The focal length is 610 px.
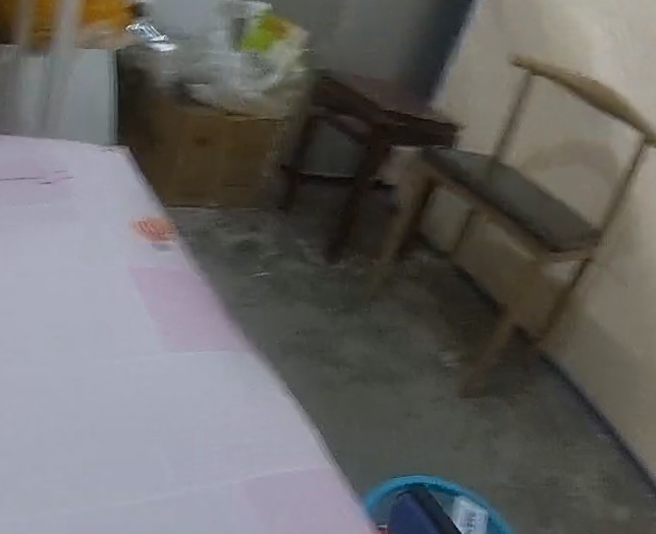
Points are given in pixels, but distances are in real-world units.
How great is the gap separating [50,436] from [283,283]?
1167mm

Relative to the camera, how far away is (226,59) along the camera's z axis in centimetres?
155.8

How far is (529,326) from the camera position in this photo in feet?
5.444

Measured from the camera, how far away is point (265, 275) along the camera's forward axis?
1445mm

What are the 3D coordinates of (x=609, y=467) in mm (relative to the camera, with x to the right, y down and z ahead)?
(716, 445, 1309)

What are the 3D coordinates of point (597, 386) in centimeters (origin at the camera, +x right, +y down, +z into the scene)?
(72.9, 28.2, 146.6)

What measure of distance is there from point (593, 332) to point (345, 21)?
3.718 ft

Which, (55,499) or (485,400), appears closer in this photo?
(55,499)

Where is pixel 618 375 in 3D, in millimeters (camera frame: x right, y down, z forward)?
(770, 245, 1425)

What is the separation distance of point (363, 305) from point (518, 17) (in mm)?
1028

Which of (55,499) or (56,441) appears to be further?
(56,441)

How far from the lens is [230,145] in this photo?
1.570 meters

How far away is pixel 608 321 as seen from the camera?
145.5cm

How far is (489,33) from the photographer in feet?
5.881

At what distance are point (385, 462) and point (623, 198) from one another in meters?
0.842

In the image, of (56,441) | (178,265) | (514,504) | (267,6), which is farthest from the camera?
(267,6)

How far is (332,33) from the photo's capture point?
70.27 inches

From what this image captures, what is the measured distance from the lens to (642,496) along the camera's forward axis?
1269 mm

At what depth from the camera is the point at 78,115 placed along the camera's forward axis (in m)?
1.564

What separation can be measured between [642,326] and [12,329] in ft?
4.767

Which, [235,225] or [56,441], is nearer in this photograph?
[56,441]

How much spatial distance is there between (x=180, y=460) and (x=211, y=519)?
4.0 cm

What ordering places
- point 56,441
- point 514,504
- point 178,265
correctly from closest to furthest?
point 56,441
point 178,265
point 514,504
